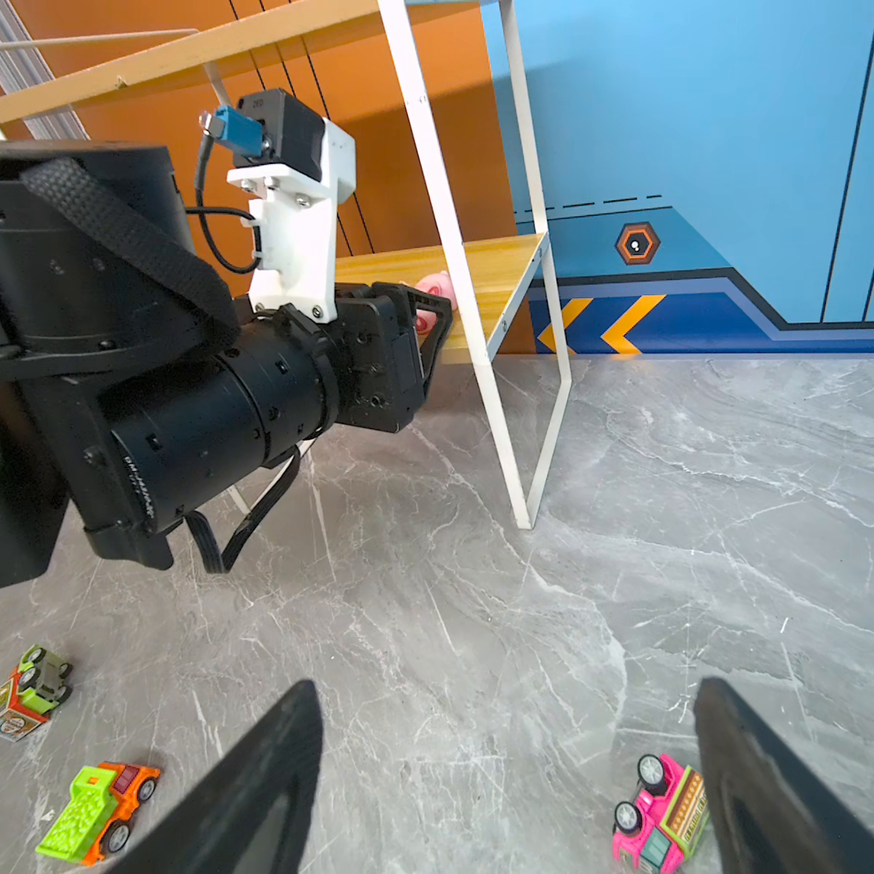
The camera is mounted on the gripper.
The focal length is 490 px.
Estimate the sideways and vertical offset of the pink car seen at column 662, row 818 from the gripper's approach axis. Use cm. right: 7.3; down: 16.7
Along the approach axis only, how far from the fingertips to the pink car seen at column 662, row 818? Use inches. 2.4
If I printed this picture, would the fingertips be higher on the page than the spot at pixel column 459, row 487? no
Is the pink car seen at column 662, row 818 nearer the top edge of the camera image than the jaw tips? no
